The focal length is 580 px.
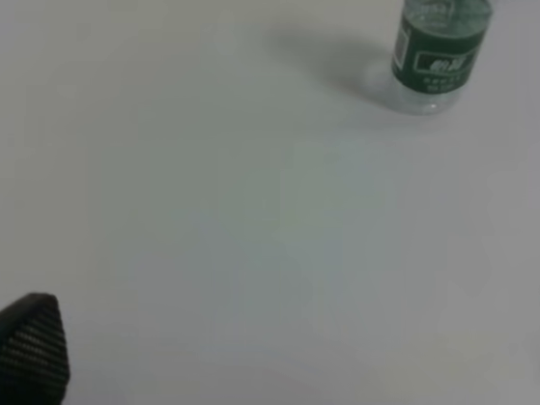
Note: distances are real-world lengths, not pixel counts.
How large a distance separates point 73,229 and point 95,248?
2.3 cm

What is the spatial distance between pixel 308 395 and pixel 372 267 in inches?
3.76

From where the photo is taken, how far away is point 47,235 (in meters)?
0.406

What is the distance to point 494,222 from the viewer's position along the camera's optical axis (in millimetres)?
408

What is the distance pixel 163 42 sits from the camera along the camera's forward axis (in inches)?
20.35

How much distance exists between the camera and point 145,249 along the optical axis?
40.0 centimetres

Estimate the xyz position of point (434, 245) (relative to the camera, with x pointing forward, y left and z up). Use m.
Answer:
(0.399, -0.111, -0.029)

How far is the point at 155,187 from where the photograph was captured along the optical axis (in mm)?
430

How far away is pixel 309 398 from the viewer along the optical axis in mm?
341

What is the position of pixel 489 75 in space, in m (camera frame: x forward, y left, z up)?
(0.491, -0.182, 0.105)

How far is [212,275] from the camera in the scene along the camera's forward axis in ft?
1.275

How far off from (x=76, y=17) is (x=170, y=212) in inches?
9.30

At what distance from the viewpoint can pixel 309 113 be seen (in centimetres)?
46.8

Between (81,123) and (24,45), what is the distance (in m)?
0.111

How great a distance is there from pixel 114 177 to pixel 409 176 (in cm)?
21.7

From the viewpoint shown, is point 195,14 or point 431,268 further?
point 195,14

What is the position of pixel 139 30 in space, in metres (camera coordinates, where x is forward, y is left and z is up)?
(0.527, 0.117, 0.154)

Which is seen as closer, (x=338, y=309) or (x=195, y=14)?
(x=338, y=309)

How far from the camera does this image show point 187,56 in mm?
507

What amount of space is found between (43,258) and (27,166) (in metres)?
0.083
